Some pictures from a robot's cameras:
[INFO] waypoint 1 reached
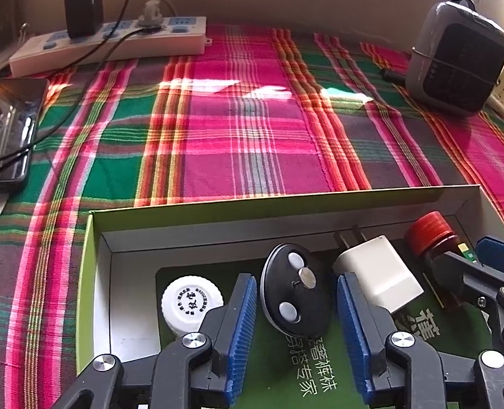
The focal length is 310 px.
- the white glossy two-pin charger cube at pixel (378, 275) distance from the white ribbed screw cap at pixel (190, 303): 8.8cm.
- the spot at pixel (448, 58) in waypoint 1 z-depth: 25.2cm.
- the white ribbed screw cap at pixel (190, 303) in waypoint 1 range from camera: 12.1cm.
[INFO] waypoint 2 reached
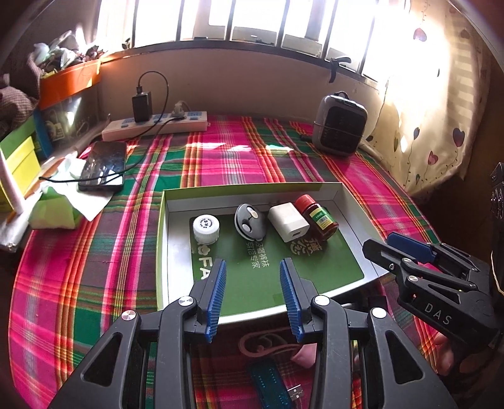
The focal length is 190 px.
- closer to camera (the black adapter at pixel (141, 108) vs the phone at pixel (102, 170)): The phone.
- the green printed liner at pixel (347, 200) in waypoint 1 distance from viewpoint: 15.2cm.
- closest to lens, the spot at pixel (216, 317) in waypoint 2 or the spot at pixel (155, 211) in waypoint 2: The spot at pixel (216, 317) in waypoint 2.
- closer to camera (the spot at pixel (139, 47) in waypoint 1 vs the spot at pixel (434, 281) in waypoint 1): The spot at pixel (434, 281) in waypoint 1.
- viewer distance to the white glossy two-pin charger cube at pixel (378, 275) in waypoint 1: 13.6cm.
